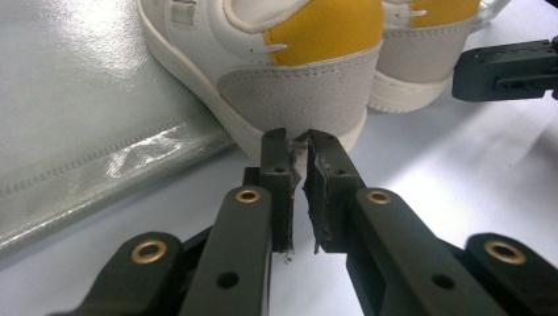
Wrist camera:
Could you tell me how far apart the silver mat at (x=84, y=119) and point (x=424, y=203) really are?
Best guess: 17.8 cm.
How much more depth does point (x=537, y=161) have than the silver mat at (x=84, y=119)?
Around 5.7 cm, I think.
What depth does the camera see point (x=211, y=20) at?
Maybe 9.1 cm.
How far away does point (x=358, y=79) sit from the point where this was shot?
It's 9.0 cm away.
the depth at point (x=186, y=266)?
About 6.3 cm.
